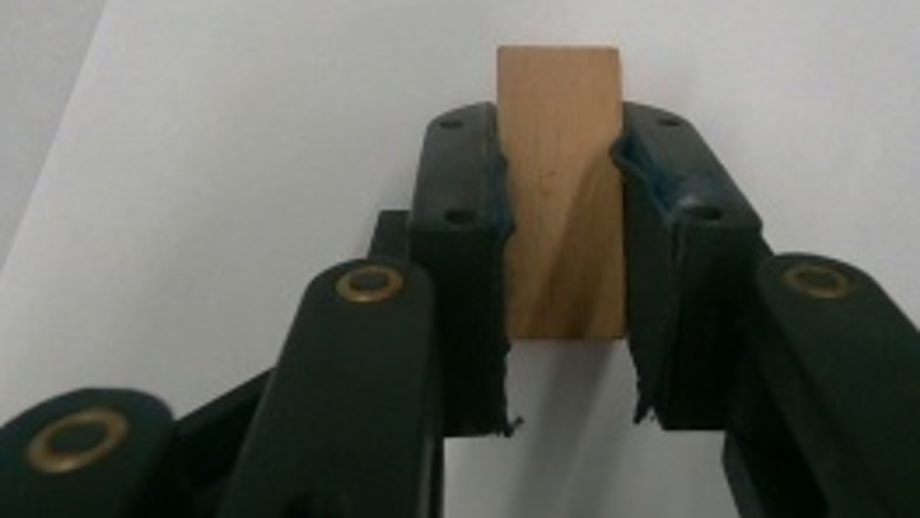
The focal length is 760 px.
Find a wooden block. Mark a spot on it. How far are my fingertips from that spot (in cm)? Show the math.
Where the fingertips would meet: at (548, 188), depth ≈ 10.8 cm
Wooden block: at (557, 82), depth ≈ 10.0 cm
Forward = object depth - fingertip depth = 10.0 - 10.8 = -0.8 cm
Right of the fingertips ≈ 0.1 cm
Down from the fingertips ≈ -1.4 cm
Distance = sqrt(forward^2 + right^2 + down^2) = sqrt((-0.8)^2 + 0.1^2 + (-1.4)^2) = 1.6 cm
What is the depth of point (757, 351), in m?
0.08
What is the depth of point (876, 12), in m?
0.12
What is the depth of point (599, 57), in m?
0.10
